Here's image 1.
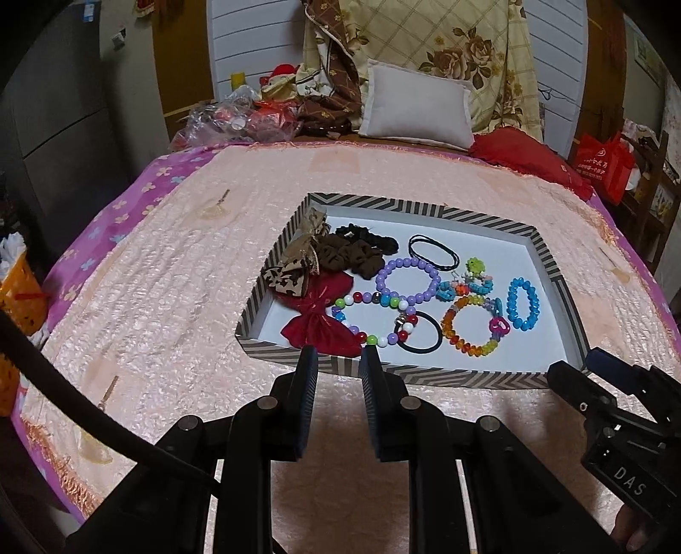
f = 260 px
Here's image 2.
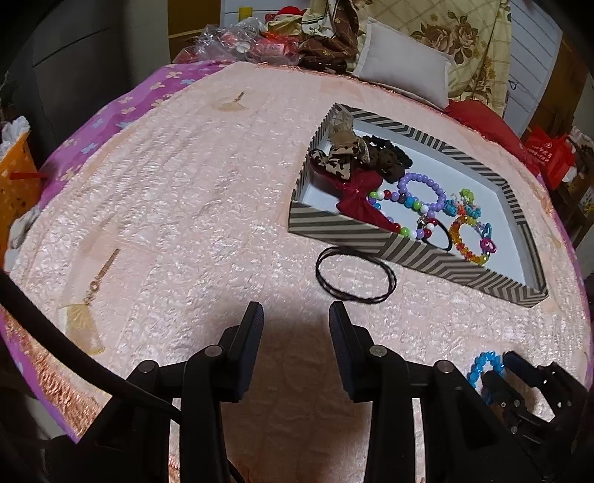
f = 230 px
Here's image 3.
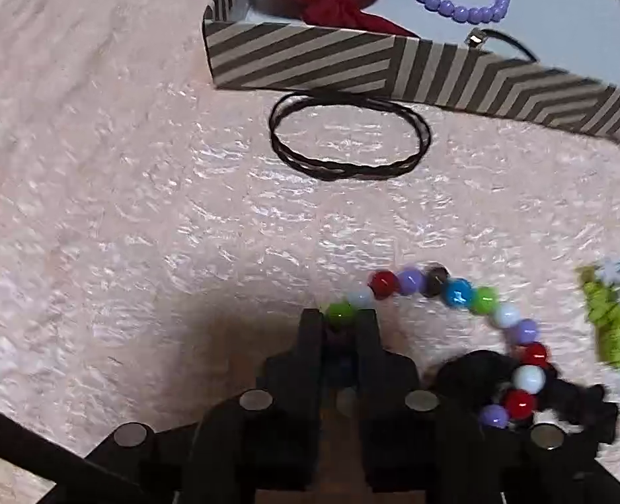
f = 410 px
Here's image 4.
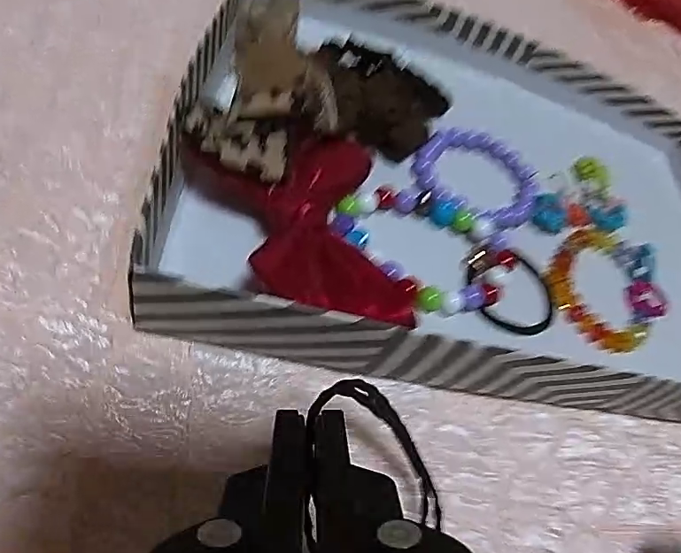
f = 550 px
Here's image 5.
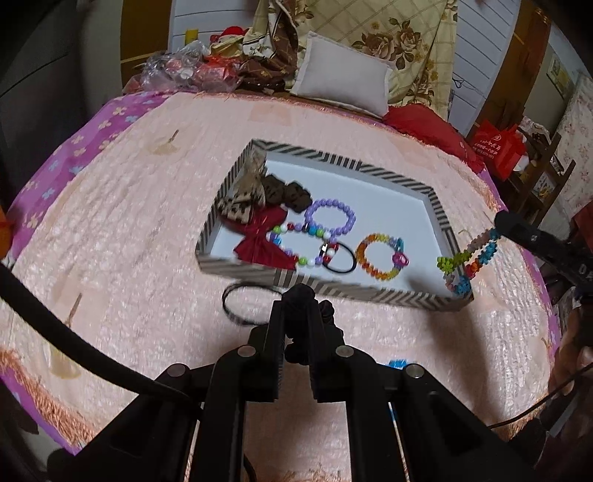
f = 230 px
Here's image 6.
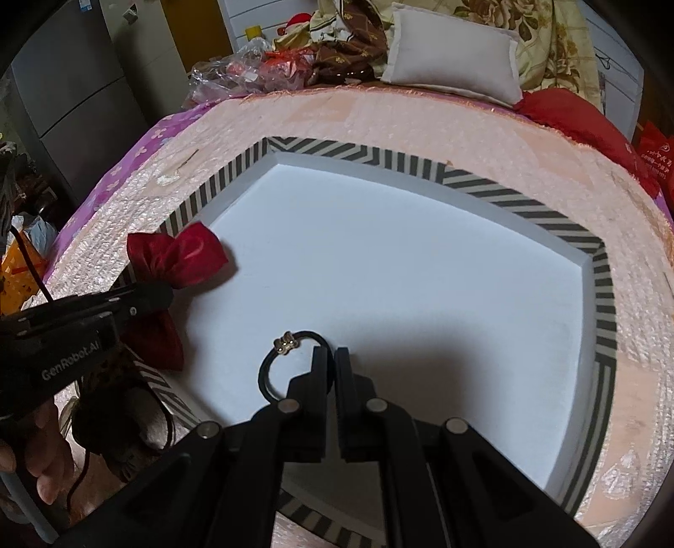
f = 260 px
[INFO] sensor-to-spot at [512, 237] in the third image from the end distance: 24.8 cm
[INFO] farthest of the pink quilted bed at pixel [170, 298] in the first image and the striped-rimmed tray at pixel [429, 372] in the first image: the pink quilted bed
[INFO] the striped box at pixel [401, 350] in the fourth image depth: 16.5 cm
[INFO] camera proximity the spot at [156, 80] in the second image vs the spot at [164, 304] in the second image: the spot at [164, 304] in the second image
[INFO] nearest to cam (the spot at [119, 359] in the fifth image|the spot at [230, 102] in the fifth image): the spot at [119, 359] in the fifth image
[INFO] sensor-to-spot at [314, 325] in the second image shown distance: 15.2 cm
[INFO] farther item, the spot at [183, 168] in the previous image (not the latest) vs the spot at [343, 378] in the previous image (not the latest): the spot at [183, 168] in the previous image (not the latest)
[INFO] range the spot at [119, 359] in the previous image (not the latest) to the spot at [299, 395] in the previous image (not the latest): 17.2 cm
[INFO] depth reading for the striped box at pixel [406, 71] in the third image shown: 15.1 cm
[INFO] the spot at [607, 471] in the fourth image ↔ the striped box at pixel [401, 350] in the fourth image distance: 11.2 cm
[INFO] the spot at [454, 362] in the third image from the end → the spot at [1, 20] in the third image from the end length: 29.1 cm
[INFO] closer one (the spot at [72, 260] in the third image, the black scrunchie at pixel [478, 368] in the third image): the black scrunchie at pixel [478, 368] in the third image
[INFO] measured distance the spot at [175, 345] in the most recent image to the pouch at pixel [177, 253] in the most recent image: 6.4 cm
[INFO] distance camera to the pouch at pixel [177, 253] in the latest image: 16.0 cm
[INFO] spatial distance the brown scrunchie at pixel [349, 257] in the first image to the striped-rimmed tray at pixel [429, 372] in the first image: 14.2 cm
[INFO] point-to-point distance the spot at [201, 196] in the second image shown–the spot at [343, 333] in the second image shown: 18.2 cm
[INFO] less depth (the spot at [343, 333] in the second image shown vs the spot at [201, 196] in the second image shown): the spot at [343, 333] in the second image shown
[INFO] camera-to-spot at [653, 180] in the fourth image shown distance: 33.1 cm
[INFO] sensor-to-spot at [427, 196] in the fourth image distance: 23.2 cm
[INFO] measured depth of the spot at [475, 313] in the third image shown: 13.2 cm
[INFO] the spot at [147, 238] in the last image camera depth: 15.5 cm
